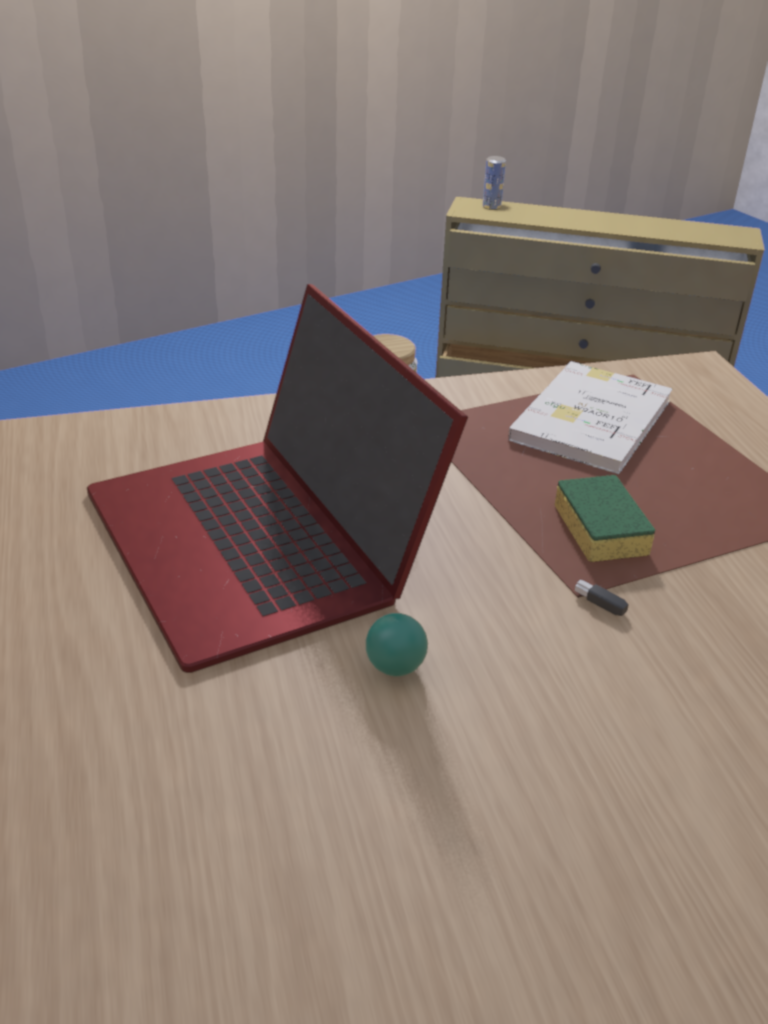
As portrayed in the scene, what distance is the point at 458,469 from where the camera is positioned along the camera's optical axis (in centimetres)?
121.0

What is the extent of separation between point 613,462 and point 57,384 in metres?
2.401

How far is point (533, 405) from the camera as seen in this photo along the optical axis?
1.302m

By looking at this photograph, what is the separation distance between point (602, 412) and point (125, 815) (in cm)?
78.1

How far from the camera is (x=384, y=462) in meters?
1.012

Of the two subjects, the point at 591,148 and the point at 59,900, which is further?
the point at 591,148

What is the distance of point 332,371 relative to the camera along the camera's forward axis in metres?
1.095

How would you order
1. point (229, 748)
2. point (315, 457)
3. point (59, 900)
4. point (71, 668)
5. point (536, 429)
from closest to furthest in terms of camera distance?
1. point (59, 900)
2. point (229, 748)
3. point (71, 668)
4. point (315, 457)
5. point (536, 429)

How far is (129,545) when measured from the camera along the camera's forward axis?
105.1cm

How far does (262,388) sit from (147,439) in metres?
2.003

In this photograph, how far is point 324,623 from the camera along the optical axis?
0.968m

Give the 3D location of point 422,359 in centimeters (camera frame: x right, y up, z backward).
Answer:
(12.9, 51.2, -342.0)

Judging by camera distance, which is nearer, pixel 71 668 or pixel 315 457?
pixel 71 668

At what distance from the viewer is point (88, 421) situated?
127.4 centimetres

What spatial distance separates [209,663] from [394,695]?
0.558 ft

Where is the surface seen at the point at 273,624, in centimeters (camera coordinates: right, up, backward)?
(-10.4, -10.6, -96.0)

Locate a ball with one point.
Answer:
[396, 644]

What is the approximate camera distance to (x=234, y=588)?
1.001 metres

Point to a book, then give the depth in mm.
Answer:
(591, 416), 1284 mm
